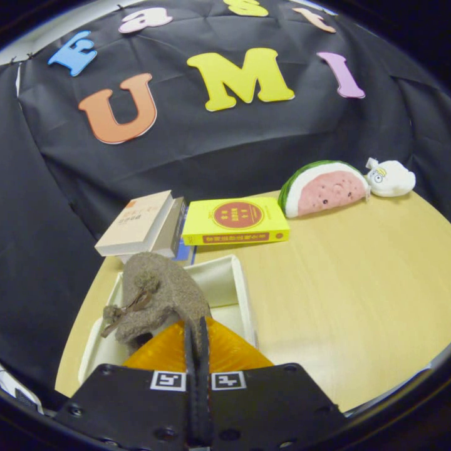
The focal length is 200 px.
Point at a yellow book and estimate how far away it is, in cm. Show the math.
Position in the image: (235, 220)
Edges: (185, 223), (285, 218)
Apparent span = √((285 − 185)² + (223 − 218)²) = 100 px
True span ≈ 26.2 cm
Depth = focal length × true span ÷ apparent span = 200 × 26.2 ÷ 100 = 52.4 cm
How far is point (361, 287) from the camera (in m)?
0.288
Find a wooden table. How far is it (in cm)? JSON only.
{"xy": [361, 294], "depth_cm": 27.6}
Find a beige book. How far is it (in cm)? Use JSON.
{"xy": [138, 222], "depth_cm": 52.9}
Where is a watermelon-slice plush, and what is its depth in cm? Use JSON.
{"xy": [323, 188], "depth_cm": 47.3}
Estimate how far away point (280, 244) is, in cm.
48.0
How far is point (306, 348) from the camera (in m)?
0.236
